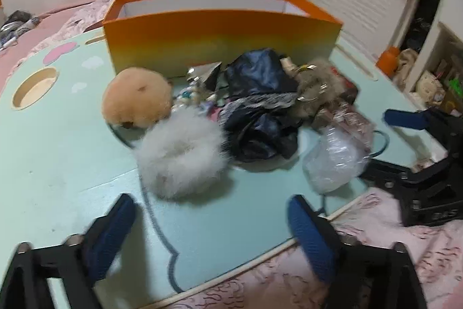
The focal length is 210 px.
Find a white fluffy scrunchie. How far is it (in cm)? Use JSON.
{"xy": [180, 156], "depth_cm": 10.9}
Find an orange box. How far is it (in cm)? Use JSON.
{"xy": [165, 28], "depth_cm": 14.2}
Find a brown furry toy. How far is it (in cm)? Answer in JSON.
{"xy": [137, 98], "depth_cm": 12.9}
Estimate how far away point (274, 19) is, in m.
0.15
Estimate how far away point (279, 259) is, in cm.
10.2
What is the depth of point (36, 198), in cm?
10.8
